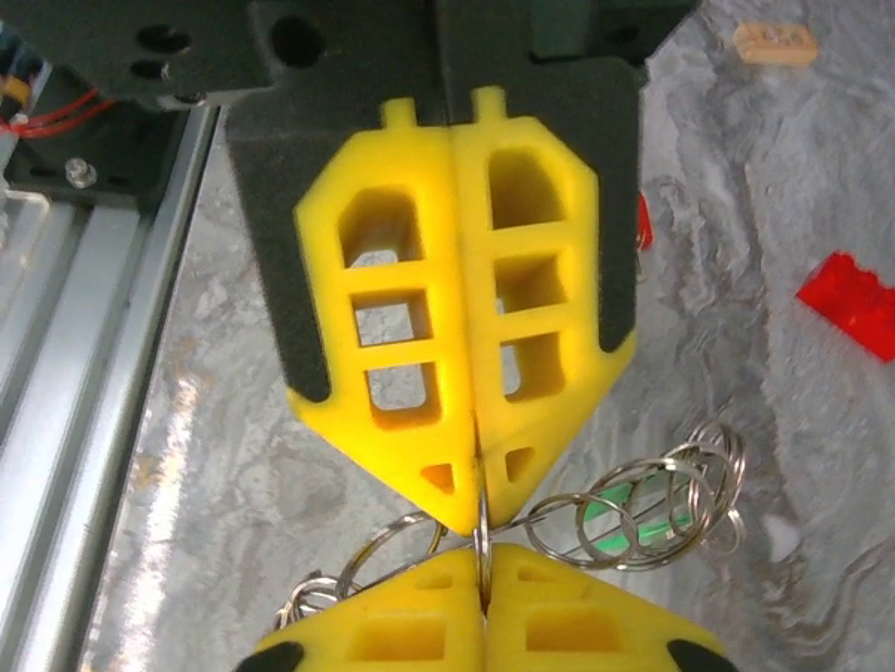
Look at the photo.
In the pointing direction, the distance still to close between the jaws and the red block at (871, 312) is 23.3 centimetres.
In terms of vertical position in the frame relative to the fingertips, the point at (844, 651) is further down.
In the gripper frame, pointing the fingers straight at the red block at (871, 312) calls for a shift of 22.0 centimetres to the right and 4.3 centimetres down.
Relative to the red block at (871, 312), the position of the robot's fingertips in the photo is lower.
